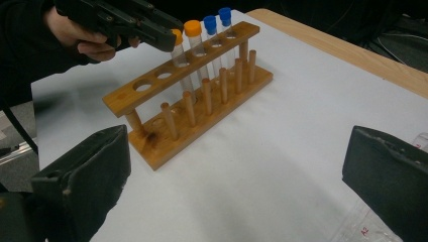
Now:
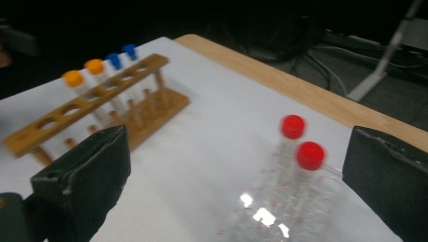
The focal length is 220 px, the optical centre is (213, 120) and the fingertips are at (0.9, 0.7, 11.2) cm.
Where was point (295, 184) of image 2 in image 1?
out of view
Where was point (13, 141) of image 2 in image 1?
[113, 100]
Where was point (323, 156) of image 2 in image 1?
out of view
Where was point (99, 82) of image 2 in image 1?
[192, 46]
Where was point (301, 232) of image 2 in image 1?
out of view
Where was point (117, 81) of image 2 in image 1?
[208, 47]
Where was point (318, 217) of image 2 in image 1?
out of view
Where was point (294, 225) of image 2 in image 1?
out of view
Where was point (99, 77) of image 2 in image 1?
[193, 40]
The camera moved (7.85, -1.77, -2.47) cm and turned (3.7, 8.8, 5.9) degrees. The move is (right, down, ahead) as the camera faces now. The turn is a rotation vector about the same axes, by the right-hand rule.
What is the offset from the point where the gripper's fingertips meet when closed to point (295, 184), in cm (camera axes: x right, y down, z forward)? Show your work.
In image 1: out of view, so can't triangulate
Estimated depth ≈ 20.9 cm
Right of the camera = (x - centre x) * depth / focal length = (295 - 213) * 20.9 / 220 = 7.8 cm
Down from the camera = (y - centre y) * depth / focal length = (184 - 120) * 20.9 / 220 = 6.1 cm
Offset = (right, down, depth) - fingertips = (7.8, 6.1, 20.9) - (0.9, 0.7, 11.2) = (6.9, 5.4, 9.7) cm
Is that point where the fingertips would close? no
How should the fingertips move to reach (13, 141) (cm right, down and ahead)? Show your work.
In image 1: (113, 100)
Lens distortion: small
With the camera's turn undone = (113, 100) rotated by (-3.7, -8.8, -5.9) degrees = (68, 126)
Shift in x = 68 - 13 = 55 px
Pixels from centre = 68 - 213 = -145 px
Depth = (focal length * move right - pixels from centre * move ahead) / shift = (220 * 7.85 - (-145) * (-2.47)) / 55 = (1727 - 358.15) / 55 = 1368.85 / 55 = 24.9 cm
Right of the camera ≈ -22.8 cm
Down from the camera ≈ 2.4 cm
Offset = (right, down, depth) - fingertips = (-22.8, 2.4, 24.9) - (0.9, 0.7, 11.2) = (-23.7, 1.7, 13.7) cm
Is that point where the fingertips would close? no
